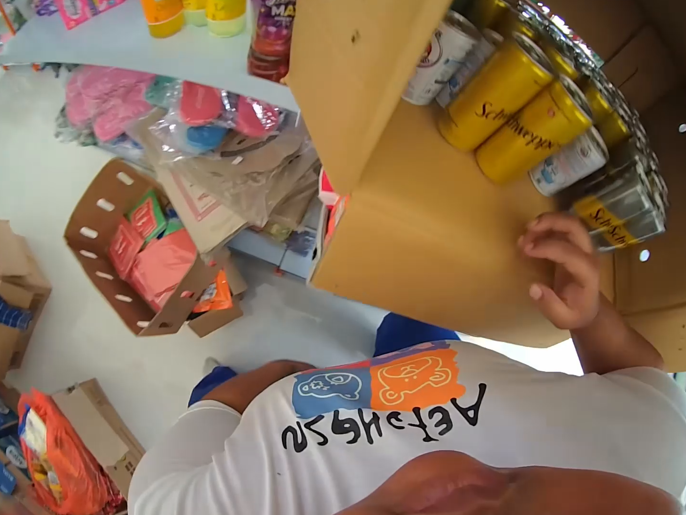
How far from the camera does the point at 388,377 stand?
0.820ft

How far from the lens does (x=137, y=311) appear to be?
62.2 cm

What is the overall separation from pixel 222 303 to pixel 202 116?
52.2cm

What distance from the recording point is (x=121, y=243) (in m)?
0.689

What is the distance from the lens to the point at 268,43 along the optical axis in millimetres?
207

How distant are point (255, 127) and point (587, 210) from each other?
51.8cm

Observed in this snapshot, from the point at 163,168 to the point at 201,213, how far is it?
136 mm

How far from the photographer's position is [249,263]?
0.961 meters

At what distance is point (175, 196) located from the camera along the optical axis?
52.1 cm

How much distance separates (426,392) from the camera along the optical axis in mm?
222

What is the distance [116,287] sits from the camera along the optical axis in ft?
2.060

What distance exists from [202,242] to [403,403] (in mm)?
471

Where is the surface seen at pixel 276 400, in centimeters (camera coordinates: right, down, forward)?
(-6.1, 13.1, 24.2)

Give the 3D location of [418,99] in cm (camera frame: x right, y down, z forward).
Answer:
(7.7, -16.0, 26.1)

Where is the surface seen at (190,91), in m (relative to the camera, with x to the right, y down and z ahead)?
(-0.274, -0.297, 0.415)

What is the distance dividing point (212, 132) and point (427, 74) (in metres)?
0.375

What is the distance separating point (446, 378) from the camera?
0.748 ft
